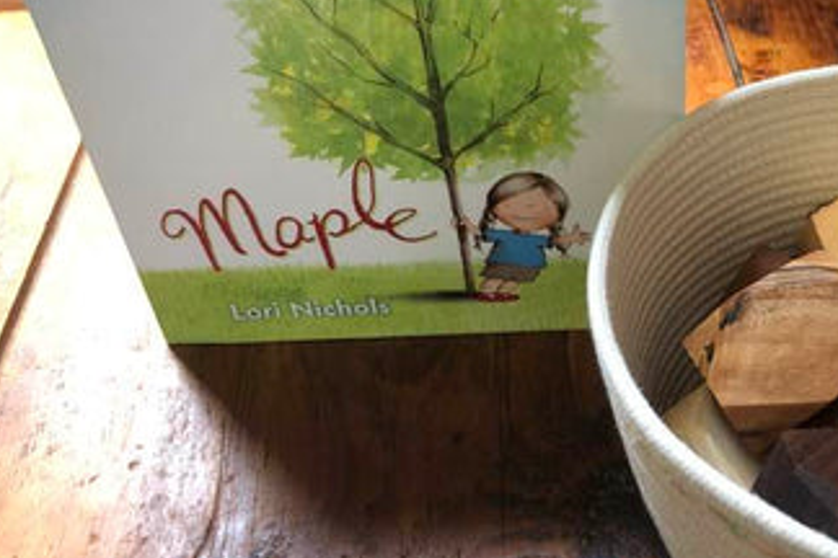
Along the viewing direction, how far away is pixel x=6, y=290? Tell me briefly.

Looking through the camera, pixel x=6, y=290 is about 55.2 centimeters away.

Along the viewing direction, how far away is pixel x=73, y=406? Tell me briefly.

Looking through the camera, pixel x=73, y=406 is about 51.4 centimeters away.

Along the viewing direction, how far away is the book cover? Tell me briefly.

Looking through the camera, the book cover is about 46.9 centimeters away.

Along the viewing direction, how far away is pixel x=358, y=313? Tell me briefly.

Looking through the camera, pixel x=358, y=313 is about 52.9 centimeters away.

